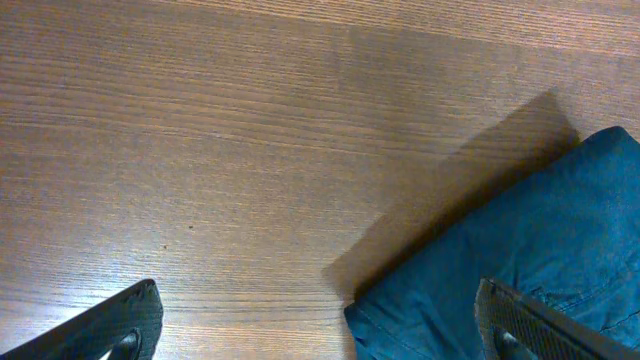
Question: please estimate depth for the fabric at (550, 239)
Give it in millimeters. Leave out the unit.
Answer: 255

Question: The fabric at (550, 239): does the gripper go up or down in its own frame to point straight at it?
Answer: down

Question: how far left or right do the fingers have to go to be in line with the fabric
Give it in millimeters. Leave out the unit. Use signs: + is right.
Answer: +182

